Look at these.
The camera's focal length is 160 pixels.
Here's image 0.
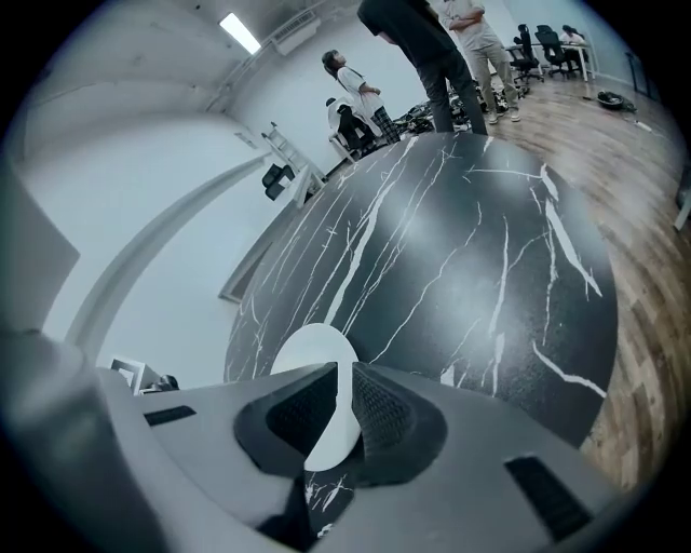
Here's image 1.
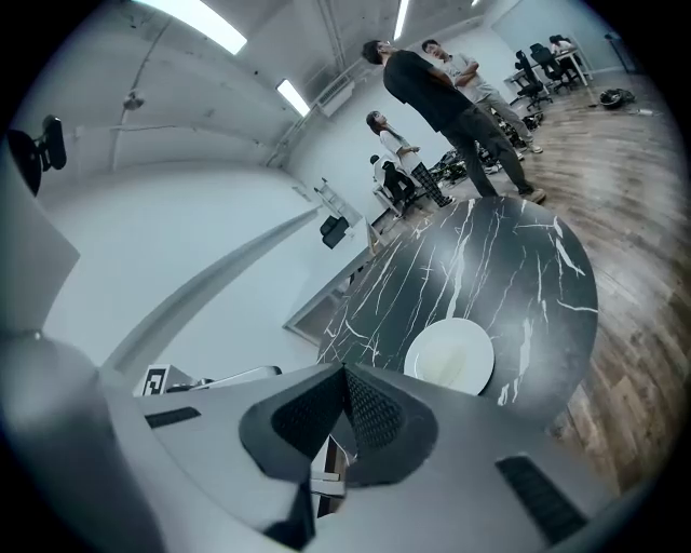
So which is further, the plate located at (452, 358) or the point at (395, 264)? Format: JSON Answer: {"value": "point at (395, 264)"}
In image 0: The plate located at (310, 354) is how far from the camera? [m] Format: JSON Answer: {"value_m": 0.176}
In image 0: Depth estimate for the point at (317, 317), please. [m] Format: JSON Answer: {"value_m": 0.210}
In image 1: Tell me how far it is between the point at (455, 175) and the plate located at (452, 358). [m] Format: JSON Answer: {"value_m": 3.483}
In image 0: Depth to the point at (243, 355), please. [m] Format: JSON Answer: {"value_m": 0.323}
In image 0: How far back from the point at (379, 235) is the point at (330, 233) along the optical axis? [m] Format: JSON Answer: {"value_m": 0.099}
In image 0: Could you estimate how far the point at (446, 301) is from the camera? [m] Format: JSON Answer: {"value_m": 0.115}
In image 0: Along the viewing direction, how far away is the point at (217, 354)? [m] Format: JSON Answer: {"value_m": 0.898}
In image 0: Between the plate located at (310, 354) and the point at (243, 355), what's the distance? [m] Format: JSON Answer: {"value_m": 0.259}
